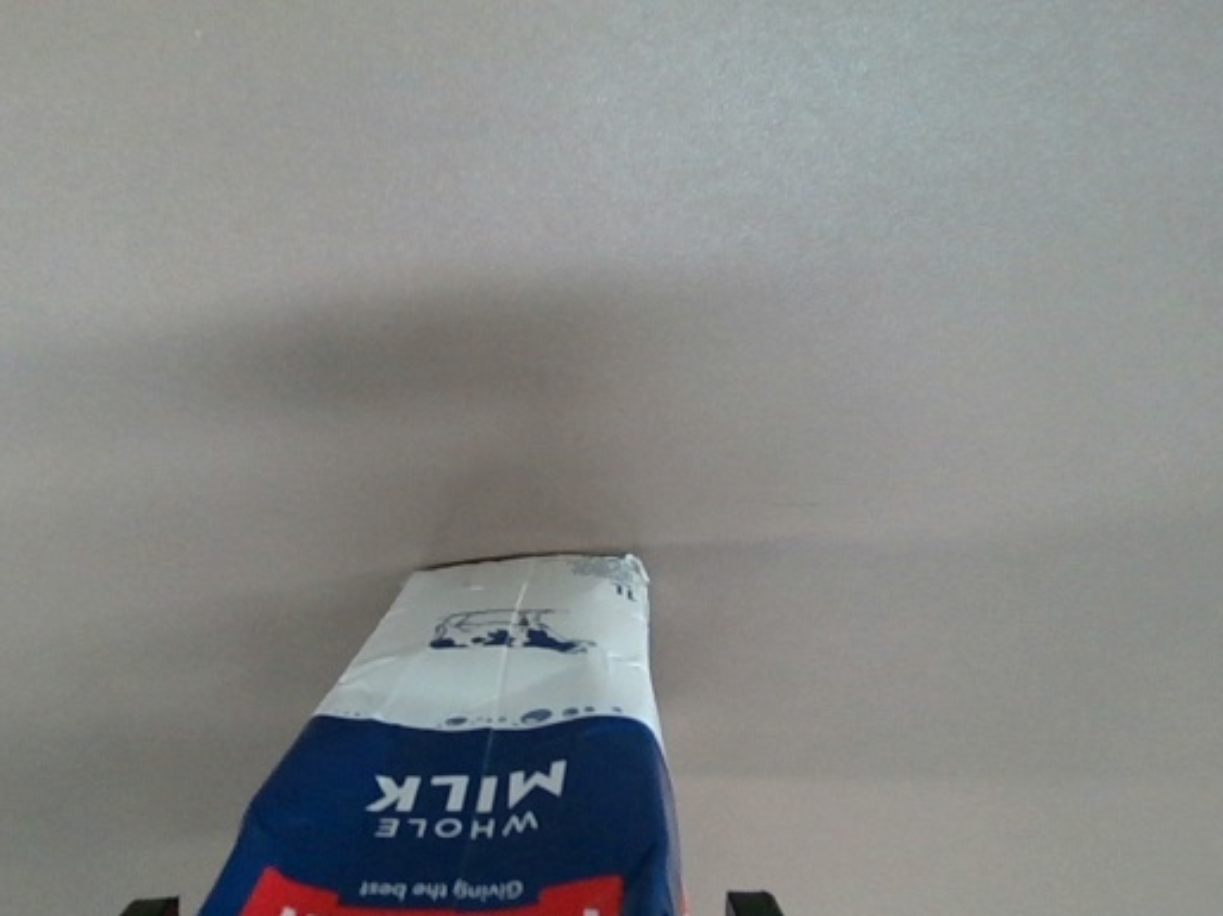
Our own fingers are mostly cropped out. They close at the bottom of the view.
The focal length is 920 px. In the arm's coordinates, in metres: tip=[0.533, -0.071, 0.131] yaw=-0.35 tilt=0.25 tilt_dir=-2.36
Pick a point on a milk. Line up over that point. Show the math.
Milk: pixel (462, 812)
Where the gripper would land: (523, 618)
Error right in the image ≈ 0.002 m
Error up in the image ≈ 0.019 m (measured in the arm's xy plane; from this camera angle, the point appears below the landing spot)
Image right, in the arm's axes = (cos(yaw), sin(yaw)) = (cos(-0.35), sin(-0.35)) = (0.939, -0.343)
Image up, in the arm's axes = (-sin(yaw), cos(yaw)) = (0.343, 0.939)
Move = error right · image right + error up · image up = 0.002 · (0.939, -0.343) + 0.019 · (0.343, 0.939) = (0.008, 0.017) m
Goal = tip + move = (0.533, -0.071) + (0.008, 0.017) = (0.541, -0.054) m
Length of the move = √(0.008² + 0.017²) = 0.019 m
Lined up already (within 0.02 m)? 0.019 < 0.02, so yes
